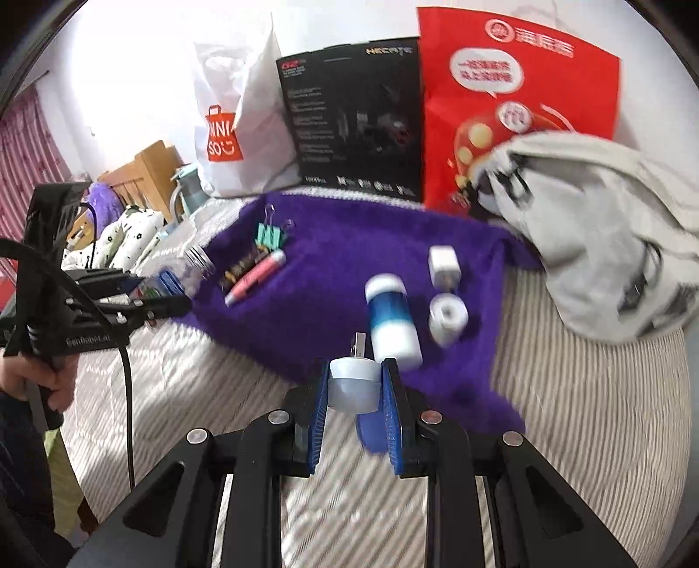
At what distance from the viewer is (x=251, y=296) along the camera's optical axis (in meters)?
0.284

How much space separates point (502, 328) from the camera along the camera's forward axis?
0.734 feet

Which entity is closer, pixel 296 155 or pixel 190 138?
pixel 296 155

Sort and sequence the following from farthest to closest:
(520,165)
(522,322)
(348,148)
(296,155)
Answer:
(296,155), (348,148), (522,322), (520,165)

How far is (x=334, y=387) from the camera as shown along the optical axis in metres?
0.107

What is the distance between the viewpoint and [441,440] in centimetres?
6.3

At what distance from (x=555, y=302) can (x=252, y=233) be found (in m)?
0.380

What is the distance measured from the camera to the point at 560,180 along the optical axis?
0.542 ft

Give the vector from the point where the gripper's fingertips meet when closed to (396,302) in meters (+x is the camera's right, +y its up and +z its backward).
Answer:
(0.032, 0.032, -0.082)

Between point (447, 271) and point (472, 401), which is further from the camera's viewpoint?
point (447, 271)

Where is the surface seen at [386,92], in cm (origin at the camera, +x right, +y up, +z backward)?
(3.9, 24.9, -25.7)

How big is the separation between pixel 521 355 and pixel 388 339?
0.128m

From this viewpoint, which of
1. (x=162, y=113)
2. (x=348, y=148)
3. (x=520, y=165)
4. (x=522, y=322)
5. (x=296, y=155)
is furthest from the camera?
(x=162, y=113)

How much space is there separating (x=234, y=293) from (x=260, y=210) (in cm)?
14.7

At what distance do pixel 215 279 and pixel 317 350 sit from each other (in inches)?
6.81

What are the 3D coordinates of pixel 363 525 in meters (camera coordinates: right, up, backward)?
(0.006, -0.160, -0.138)

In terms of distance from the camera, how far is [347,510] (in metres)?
0.147

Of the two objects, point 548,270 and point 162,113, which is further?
point 162,113

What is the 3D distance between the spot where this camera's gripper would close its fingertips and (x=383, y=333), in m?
0.070

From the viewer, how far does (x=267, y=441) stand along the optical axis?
0.062m

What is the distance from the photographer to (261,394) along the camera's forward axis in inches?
8.43

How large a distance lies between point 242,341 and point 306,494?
13.8 cm

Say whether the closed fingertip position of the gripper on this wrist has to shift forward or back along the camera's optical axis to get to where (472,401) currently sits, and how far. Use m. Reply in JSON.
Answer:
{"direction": "forward", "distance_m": 0.023}

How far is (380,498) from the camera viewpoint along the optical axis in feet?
0.493

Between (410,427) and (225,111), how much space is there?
0.447 m

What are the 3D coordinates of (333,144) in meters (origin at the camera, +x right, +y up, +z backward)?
(-0.031, 0.225, -0.352)

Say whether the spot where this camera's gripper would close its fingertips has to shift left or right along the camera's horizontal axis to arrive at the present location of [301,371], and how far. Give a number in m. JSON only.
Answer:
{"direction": "left", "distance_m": 0.042}
